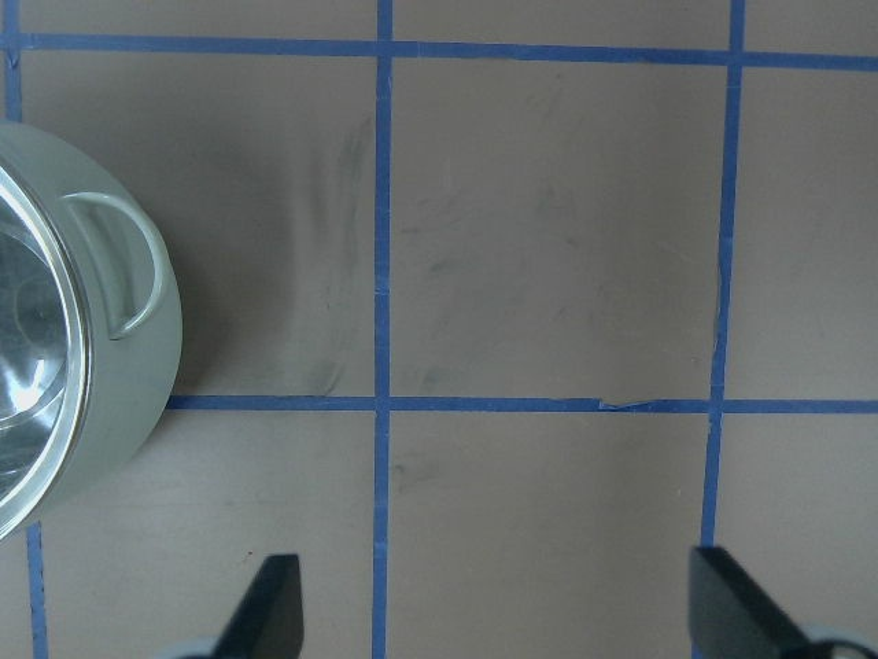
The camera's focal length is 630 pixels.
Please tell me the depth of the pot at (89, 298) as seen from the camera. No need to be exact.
297 mm from the camera.
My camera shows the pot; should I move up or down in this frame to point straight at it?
Up, as the camera sees it.
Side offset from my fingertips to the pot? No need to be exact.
178 mm left to line up with the pot.
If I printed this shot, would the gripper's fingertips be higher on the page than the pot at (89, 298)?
No.
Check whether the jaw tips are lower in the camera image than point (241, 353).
Yes.
